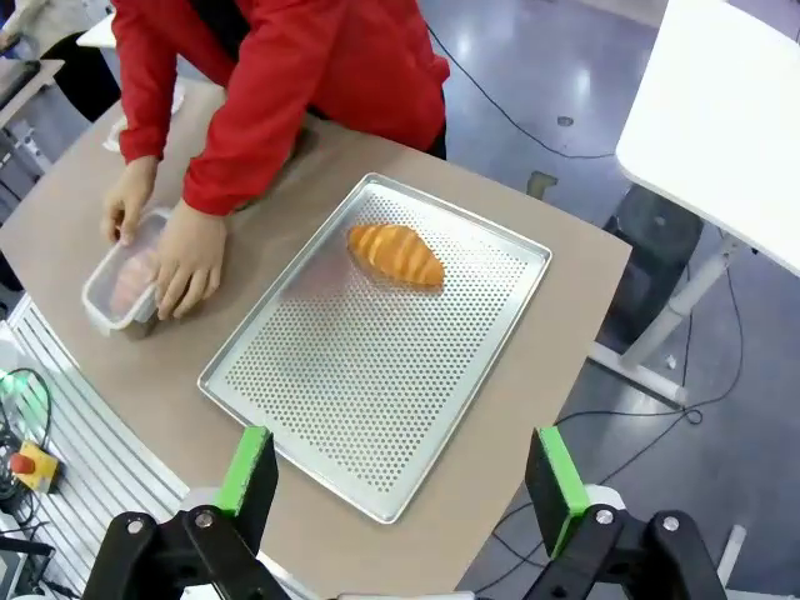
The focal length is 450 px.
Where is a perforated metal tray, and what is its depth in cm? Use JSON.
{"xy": [363, 369], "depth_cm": 54.8}
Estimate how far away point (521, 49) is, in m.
2.264
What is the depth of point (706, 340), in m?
1.399
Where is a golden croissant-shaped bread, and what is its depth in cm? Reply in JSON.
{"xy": [393, 249], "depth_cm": 57.1}
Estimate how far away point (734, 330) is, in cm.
139.7
